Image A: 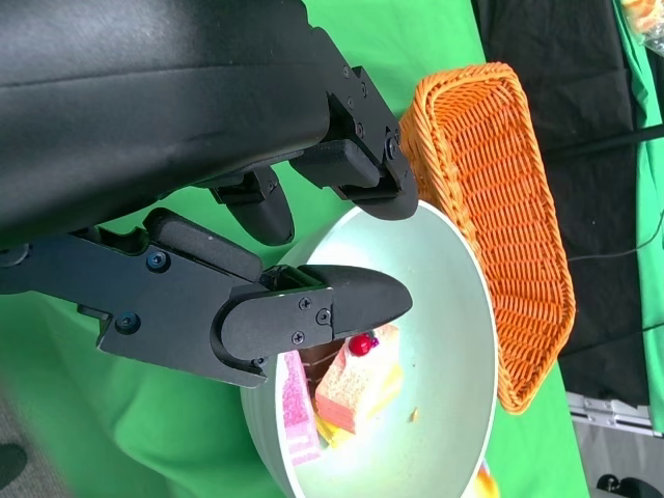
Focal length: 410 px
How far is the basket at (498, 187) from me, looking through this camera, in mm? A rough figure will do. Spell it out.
four hundred fifty-three millimetres
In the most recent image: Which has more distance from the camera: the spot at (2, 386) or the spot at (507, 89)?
the spot at (507, 89)
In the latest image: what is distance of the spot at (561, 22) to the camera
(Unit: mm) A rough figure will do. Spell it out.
seven hundred ninety-six millimetres
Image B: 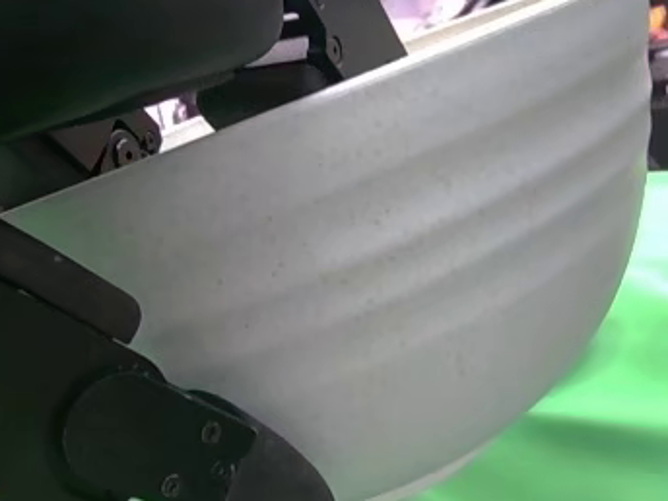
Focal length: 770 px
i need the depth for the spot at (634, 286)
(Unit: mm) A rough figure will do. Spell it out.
four hundred seventy-nine millimetres
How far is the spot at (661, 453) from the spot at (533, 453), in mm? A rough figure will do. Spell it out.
forty-seven millimetres
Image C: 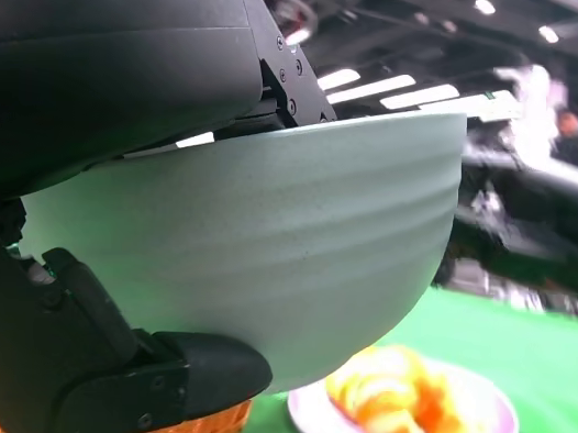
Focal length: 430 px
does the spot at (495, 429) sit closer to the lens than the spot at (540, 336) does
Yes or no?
yes
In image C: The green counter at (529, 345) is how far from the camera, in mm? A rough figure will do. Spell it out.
six hundred fifteen millimetres
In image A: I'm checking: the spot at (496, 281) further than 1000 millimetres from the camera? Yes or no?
no
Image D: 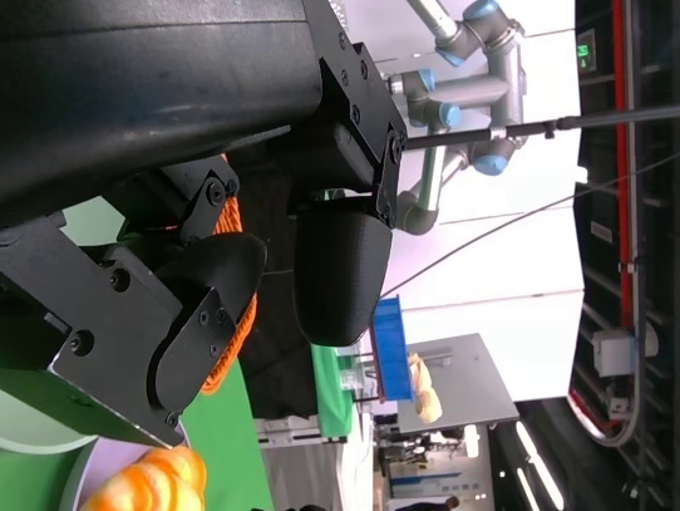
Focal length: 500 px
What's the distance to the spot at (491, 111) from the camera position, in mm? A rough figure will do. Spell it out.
one thousand eight hundred forty-three millimetres
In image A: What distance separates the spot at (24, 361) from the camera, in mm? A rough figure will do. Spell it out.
one hundred ninety-seven millimetres
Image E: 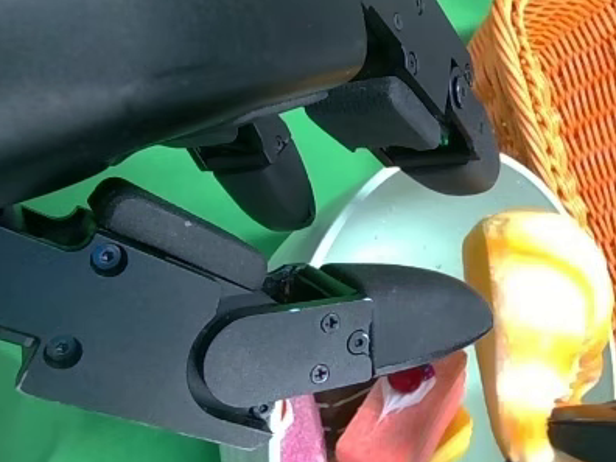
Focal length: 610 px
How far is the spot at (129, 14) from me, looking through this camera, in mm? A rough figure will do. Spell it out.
seventy-one millimetres
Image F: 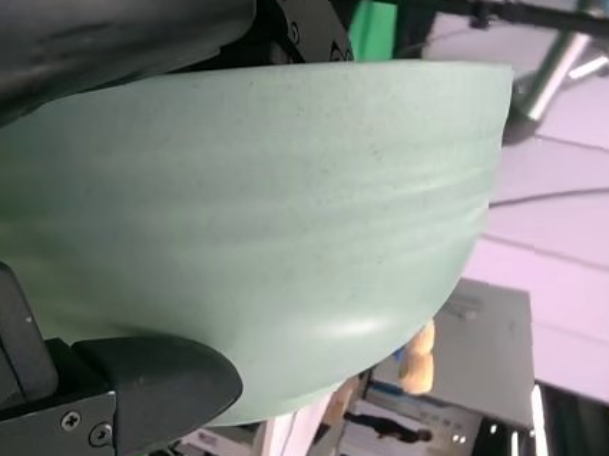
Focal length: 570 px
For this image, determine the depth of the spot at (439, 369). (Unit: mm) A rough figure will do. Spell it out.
one thousand three hundred sixty-four millimetres
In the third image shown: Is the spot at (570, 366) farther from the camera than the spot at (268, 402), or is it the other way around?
the spot at (570, 366)
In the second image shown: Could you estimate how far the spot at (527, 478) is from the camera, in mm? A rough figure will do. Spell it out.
two hundred eighty-eight millimetres
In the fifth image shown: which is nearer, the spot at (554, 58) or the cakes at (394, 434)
the cakes at (394, 434)
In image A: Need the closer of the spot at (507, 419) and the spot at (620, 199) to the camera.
the spot at (507, 419)
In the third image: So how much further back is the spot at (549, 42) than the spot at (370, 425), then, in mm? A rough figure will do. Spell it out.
three thousand nine hundred eighty-nine millimetres
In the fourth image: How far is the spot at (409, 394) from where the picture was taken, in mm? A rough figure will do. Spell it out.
one thousand two hundred forty-five millimetres
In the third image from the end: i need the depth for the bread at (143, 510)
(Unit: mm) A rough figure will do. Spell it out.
three hundred seventy-six millimetres
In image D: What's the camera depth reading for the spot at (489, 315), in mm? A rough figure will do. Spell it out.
two thousand three hundred sixty-three millimetres
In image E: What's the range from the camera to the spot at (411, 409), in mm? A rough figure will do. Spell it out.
two hundred seventy-seven millimetres
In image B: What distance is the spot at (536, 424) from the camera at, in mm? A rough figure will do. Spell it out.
three hundred twenty-eight millimetres
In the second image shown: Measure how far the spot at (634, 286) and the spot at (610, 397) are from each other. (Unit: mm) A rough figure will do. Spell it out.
one hundred fifty-six millimetres
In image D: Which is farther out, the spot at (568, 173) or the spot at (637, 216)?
the spot at (637, 216)
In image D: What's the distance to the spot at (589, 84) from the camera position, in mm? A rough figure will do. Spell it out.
four thousand three hundred ten millimetres
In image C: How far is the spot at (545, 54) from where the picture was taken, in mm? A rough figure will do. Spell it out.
four thousand three hundred ninety-two millimetres
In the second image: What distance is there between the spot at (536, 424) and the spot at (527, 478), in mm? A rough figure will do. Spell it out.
forty-three millimetres
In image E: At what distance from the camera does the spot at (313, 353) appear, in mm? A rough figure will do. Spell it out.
one hundred eleven millimetres
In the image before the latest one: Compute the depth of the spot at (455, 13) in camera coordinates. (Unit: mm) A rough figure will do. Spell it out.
three hundred eighty-five millimetres
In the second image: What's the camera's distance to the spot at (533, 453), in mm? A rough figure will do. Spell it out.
three hundred five millimetres
